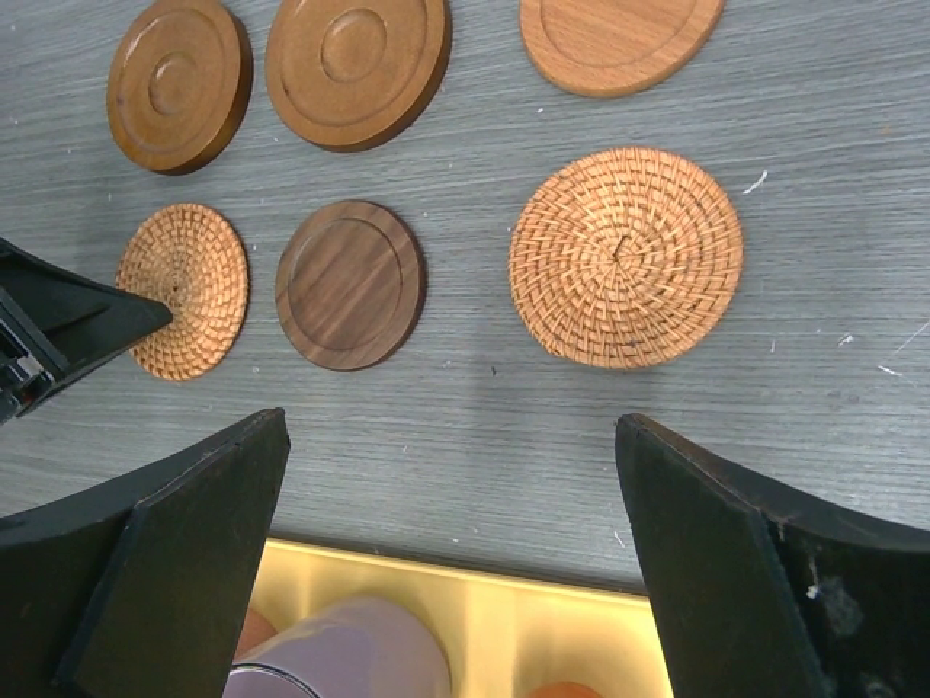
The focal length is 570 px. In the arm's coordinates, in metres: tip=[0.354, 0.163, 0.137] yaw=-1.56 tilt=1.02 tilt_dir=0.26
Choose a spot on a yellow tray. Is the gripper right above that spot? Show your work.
Yellow tray: pixel (515, 636)
Spot straight below the gripper: (550, 418)
Gap right in the picture ≈ -0.018 m
Gap up in the picture ≈ -0.100 m
Picture right, in the arm's axes = (cos(yaw), sin(yaw)) = (cos(-1.56), sin(-1.56)) = (0.011, -1.000)
Picture up, in the arm's axes = (-sin(yaw), cos(yaw)) = (1.000, 0.011)
Move = gap right × picture right + gap up × picture up = -0.018 × (0.011, -1.000) + (-0.100) × (1.000, 0.011) = (-0.100, 0.017) m
Goal = tip + move = (0.354, 0.163) + (-0.100, 0.017) = (0.254, 0.180) m
Length of the move = √((-0.100)² + 0.017²) = 0.101 m
Lined up (within 0.02 m)? 0.101 ≥ 0.02, so no
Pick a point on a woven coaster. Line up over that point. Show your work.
Woven coaster: pixel (628, 243)
Spot straight below the gripper: (550, 418)
Gap right in the picture ≈ 0.038 m
Gap up in the picture ≈ 0.076 m
Picture right, in the arm's axes = (cos(yaw), sin(yaw)) = (cos(-1.56), sin(-1.56)) = (0.011, -1.000)
Picture up, in the arm's axes = (-sin(yaw), cos(yaw)) = (1.000, 0.011)
Move = gap right × picture right + gap up × picture up = 0.038 × (0.011, -1.000) + 0.076 × (1.000, 0.011) = (0.076, -0.037) m
Goal = tip + move = (0.354, 0.163) + (0.076, -0.037) = (0.430, 0.126) m
Length of the move = √(0.076² + (-0.037)²) = 0.085 m
Lined up already (within 0.02 m)? 0.085 ≥ 0.02, so no
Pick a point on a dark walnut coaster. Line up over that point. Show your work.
Dark walnut coaster: pixel (350, 287)
Spot straight below the gripper: (550, 418)
Gap right in the picture ≈ -0.101 m
Gap up in the picture ≈ 0.067 m
Picture right, in the arm's axes = (cos(yaw), sin(yaw)) = (cos(-1.56), sin(-1.56)) = (0.011, -1.000)
Picture up, in the arm's axes = (-sin(yaw), cos(yaw)) = (1.000, 0.011)
Move = gap right × picture right + gap up × picture up = -0.101 × (0.011, -1.000) + 0.067 × (1.000, 0.011) = (0.066, 0.102) m
Goal = tip + move = (0.354, 0.163) + (0.066, 0.102) = (0.420, 0.265) m
Length of the move = √(0.066² + 0.102²) = 0.121 m
Lined up already (within 0.02 m)? 0.121 ≥ 0.02, so no
